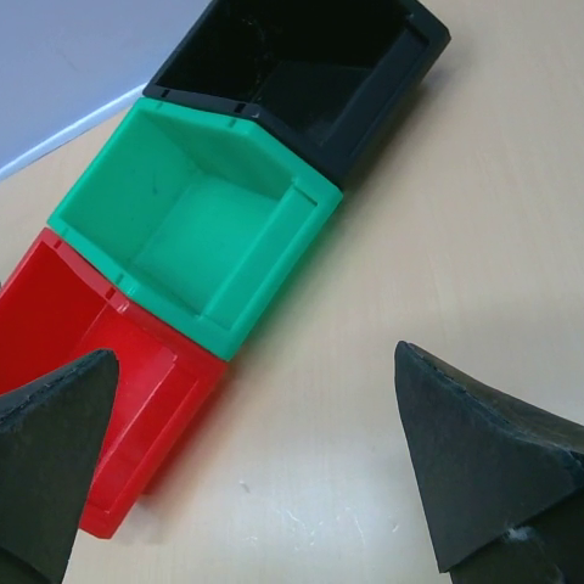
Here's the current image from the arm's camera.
To get the green bin at pixel (194, 209) to the black bin at pixel (315, 69), which way does it have to go in the frame: down or up?
=> up
If the red plastic bin at pixel (56, 310) were slid to the black bin at pixel (315, 69), which way would it move in the image, down or up?
=> up
With an aperture of 20 centimetres, is the gripper too narrow for the green bin at pixel (194, 209)? Reply YES or NO.
=> NO
Moving the green bin at pixel (194, 209) horizontally to reach the red plastic bin at pixel (56, 310): right or left?
=> left
Imagine someone sliding the black bin at pixel (315, 69) over to the green bin at pixel (194, 209). Right or left, in the image?
=> left
